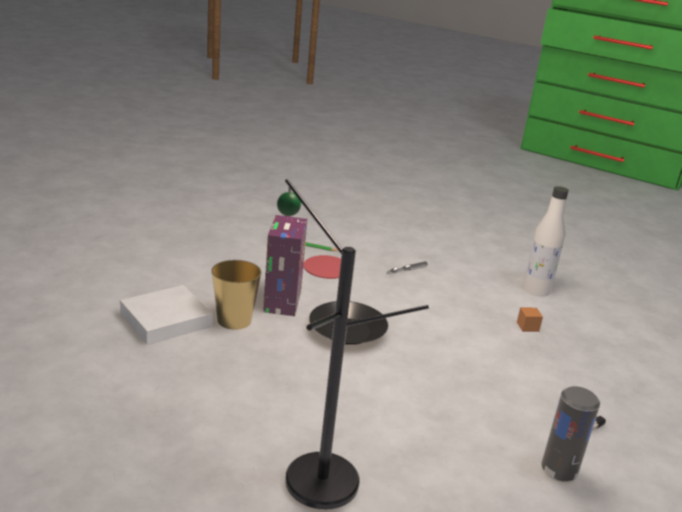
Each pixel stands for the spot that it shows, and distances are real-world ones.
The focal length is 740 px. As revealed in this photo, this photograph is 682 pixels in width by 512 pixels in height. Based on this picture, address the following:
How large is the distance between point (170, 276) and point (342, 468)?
62.3 cm

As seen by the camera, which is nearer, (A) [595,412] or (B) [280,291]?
(A) [595,412]

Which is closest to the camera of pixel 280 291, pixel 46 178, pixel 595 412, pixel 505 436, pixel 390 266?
pixel 595 412

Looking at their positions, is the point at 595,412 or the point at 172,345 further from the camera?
the point at 172,345

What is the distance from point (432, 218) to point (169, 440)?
3.348 ft

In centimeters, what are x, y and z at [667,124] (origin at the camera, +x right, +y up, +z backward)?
(97.3, 39.3, -220.5)

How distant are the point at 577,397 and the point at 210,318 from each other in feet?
2.092

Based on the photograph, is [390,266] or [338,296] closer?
[338,296]

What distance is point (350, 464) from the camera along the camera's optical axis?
1.022 metres

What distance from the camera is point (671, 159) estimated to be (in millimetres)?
2230

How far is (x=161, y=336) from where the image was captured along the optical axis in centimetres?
126.4

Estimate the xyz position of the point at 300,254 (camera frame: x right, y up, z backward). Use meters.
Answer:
(-0.073, 0.002, -1.330)

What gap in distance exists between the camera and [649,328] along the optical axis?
147.9 centimetres

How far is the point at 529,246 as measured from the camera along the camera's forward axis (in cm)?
178.1

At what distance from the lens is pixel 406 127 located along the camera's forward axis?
258.6 cm

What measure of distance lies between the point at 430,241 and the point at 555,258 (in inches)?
12.96

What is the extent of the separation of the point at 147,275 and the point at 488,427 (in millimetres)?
730

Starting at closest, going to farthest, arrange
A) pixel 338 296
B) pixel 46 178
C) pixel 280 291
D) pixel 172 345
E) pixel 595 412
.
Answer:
pixel 338 296 → pixel 595 412 → pixel 172 345 → pixel 280 291 → pixel 46 178

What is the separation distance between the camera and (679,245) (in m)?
1.878

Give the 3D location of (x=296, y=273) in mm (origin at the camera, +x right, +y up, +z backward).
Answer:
(-81, -32, -1343)

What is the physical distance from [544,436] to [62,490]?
0.699m

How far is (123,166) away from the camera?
6.502ft

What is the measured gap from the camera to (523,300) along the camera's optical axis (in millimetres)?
1529
